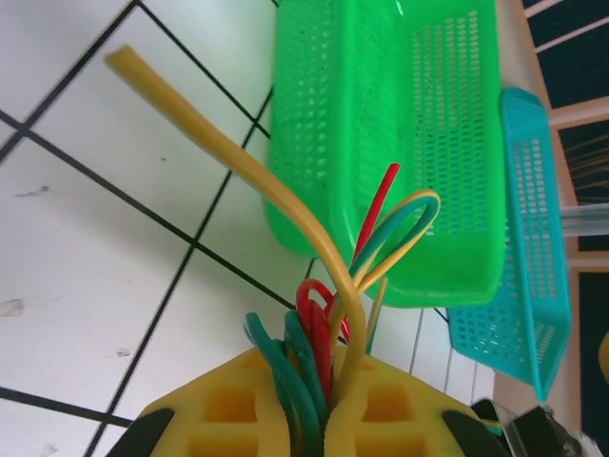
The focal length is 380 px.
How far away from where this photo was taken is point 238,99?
25.9 centimetres

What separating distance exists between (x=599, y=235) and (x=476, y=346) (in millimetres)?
431

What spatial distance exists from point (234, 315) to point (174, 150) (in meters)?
0.109

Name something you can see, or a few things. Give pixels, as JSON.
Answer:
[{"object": "cables", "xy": [354, 300]}]

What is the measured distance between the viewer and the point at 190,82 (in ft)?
0.761

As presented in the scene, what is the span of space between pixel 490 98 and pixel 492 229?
137 mm

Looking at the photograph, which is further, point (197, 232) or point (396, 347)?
point (396, 347)

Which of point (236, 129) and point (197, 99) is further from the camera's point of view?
point (236, 129)

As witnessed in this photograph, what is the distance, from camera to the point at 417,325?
43.0 centimetres

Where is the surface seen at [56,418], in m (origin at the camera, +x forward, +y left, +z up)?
(0.168, 0.111, -0.085)

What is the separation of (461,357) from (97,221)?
0.497 metres

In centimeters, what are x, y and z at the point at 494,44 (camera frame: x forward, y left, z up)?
(39.1, -20.1, 19.6)

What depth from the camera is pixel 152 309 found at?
204 millimetres

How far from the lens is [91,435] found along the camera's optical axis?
17.8 centimetres

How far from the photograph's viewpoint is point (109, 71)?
0.196 metres

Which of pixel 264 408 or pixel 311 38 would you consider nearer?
pixel 264 408

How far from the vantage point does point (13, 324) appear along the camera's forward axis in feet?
0.522

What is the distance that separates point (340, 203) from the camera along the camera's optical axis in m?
0.178
